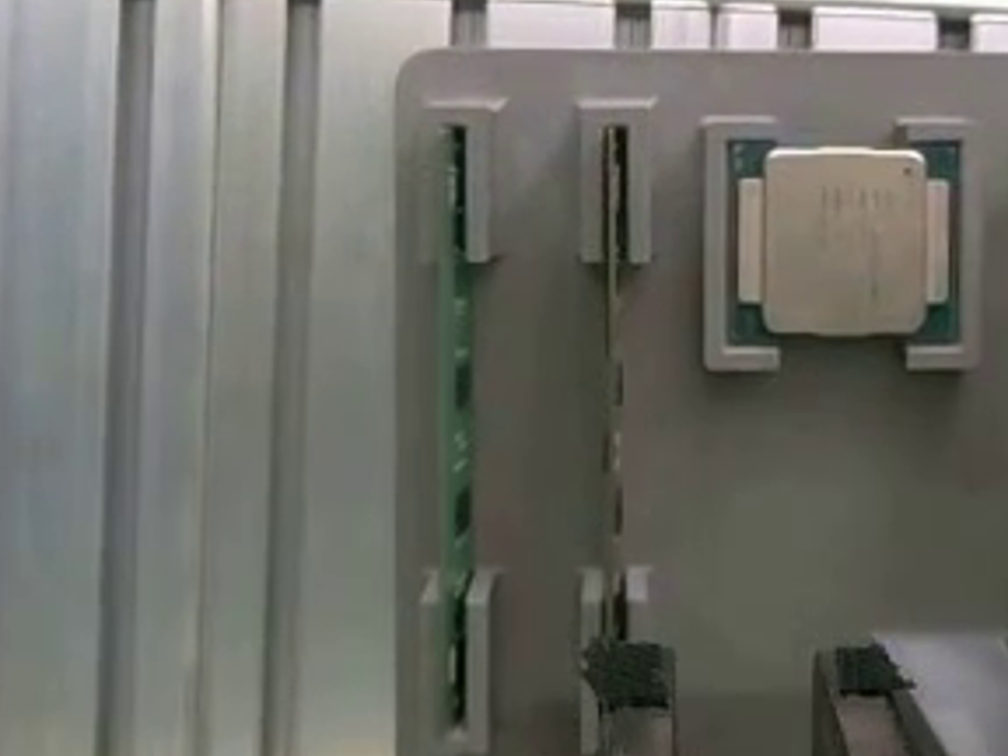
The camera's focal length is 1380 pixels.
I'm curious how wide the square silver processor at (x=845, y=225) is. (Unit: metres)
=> 0.048 meters
